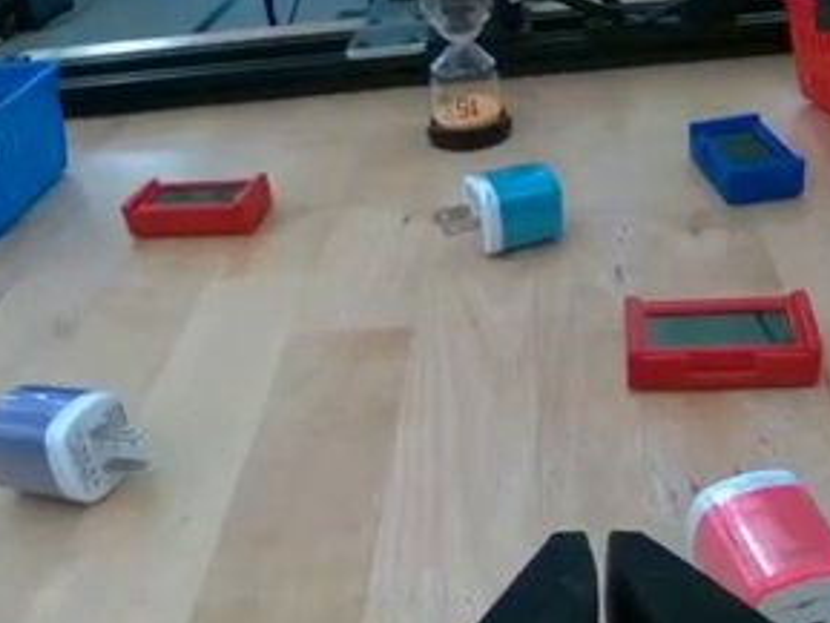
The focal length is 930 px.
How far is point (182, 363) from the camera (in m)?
0.350
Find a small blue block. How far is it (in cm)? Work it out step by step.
Location: (742, 156)
Edges: (698, 166), (792, 152)
Size in pixels = √((792 - 698)² + (166 - 152)²) = 95 px
True size ≈ 4.2 cm
Distance from the camera = focal length · true size / size in pixels = 930 · 4.2 / 95 = 41.1 cm
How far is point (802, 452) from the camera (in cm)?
27.6
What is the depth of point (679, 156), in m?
0.458
